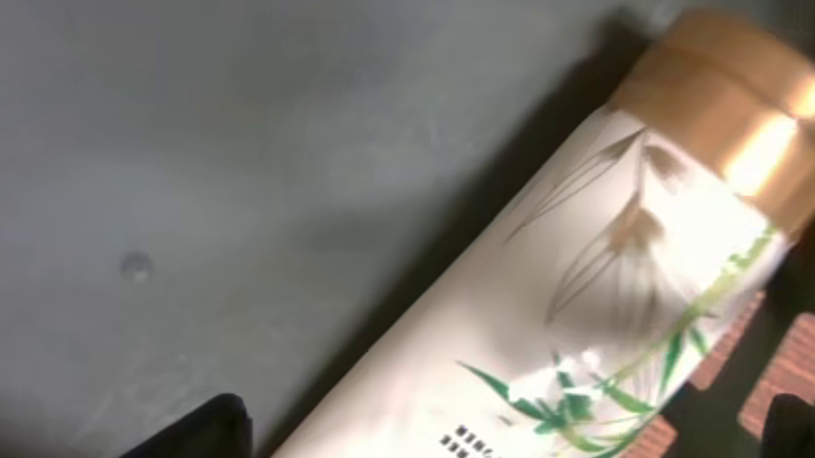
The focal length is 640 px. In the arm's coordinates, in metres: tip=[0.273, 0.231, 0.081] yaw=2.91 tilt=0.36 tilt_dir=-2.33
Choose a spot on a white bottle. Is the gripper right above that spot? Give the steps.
White bottle: at (451, 451)
Going straight down, the gripper lands at: (439, 288)
Gap right in the picture ≈ -0.001 m
Gap up in the picture ≈ -0.025 m
Picture right, in the arm's axes = (cos(yaw), sin(yaw)) = (cos(2.91), sin(2.91)) = (-0.973, 0.230)
Picture up, in the arm's axes = (-sin(yaw), cos(yaw)) = (-0.230, -0.973)
Move = gap right × picture right + gap up × picture up = -0.001 × (-0.973, 0.230) + (-0.025) × (-0.230, -0.973) = (0.007, 0.024) m
Goal = tip + move = (0.273, 0.231) + (0.007, 0.024) = (0.280, 0.255) m
Distance to move = √(0.007² + 0.024²) = 0.025 m
Lined up (within 0.02 m)? 0.025 ≥ 0.02, so no
